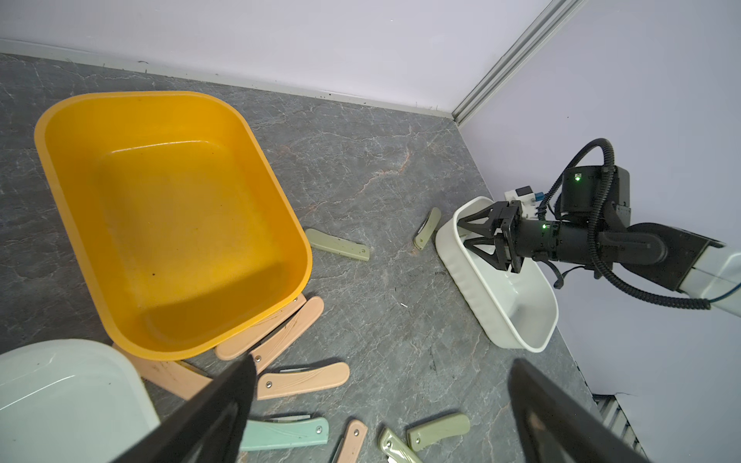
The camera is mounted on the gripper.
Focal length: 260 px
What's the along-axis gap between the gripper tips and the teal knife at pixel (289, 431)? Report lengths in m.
Close to 0.082 m.
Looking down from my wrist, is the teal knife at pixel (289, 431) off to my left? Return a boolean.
true
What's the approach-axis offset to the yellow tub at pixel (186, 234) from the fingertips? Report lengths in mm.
That'd be 191 mm.
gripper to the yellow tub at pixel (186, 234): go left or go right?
Looks like left.
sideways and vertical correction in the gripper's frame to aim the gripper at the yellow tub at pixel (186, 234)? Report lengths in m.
Move the gripper 0.207 m left and 0.047 m down.
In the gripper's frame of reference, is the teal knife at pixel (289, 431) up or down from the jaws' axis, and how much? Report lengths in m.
The gripper's vertical error to the teal knife at pixel (289, 431), expressed in its own frame, is 0.195 m down.
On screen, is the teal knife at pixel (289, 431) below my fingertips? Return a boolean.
True.
